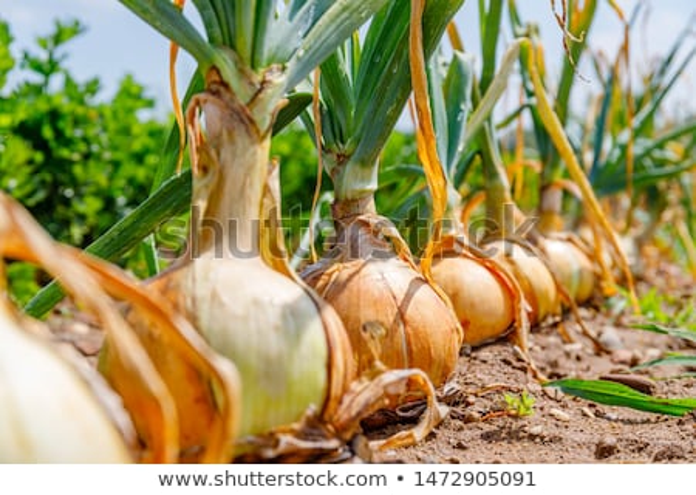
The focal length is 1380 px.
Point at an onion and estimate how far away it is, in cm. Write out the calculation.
Location: (251, 276)
Opposite edges: (211, 71), (294, 421)
Size in pixels = sqrt((294 - 211)^2 + (421 - 71)^2) = 360 px
Real size: about 13.7 cm
Depth = focal length * real size / size in pixels = 1380 * 13.7 / 360 = 52.5 cm
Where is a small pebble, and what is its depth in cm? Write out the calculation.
Location: (631, 382)
Opposite edges: (600, 376), (653, 387)
Size in pixels = sqrt((653 - 600)^2 + (387 - 376)^2) = 54 px
Real size: about 2.9 cm
Depth = focal length * real size / size in pixels = 1380 * 2.9 / 54 = 74.1 cm
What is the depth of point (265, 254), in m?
0.555
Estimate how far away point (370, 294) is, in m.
0.628
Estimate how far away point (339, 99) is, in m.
0.669
